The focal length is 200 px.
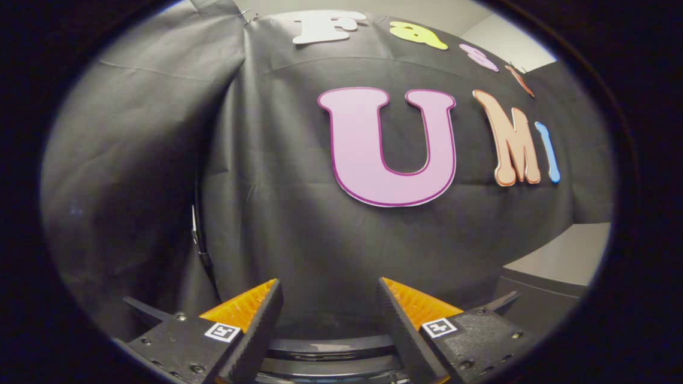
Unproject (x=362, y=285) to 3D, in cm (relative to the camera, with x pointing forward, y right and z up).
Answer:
(32.9, 4.1, -19.9)

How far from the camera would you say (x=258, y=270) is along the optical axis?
344 mm

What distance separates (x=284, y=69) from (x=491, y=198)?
0.598 m

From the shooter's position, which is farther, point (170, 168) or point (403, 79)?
point (403, 79)

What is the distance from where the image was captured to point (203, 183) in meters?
0.351

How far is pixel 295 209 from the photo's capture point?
1.147 ft

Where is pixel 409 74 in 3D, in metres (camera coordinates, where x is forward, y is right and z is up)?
(0.369, 0.165, 0.326)

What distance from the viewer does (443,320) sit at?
0.063 metres

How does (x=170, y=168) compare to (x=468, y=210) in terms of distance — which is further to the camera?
(x=468, y=210)

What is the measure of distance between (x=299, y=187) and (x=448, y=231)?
30.4 centimetres

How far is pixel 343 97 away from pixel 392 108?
10.6 cm

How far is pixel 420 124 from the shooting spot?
0.357 meters

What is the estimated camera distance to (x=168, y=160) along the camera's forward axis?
0.226m

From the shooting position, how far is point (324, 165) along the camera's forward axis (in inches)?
14.20

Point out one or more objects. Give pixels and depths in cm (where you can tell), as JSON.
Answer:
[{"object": "washing machine", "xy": [327, 353]}, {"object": "black cloth wall", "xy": [279, 219], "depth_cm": 35.0}]

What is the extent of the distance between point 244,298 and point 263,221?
0.271 m

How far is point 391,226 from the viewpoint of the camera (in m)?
0.342
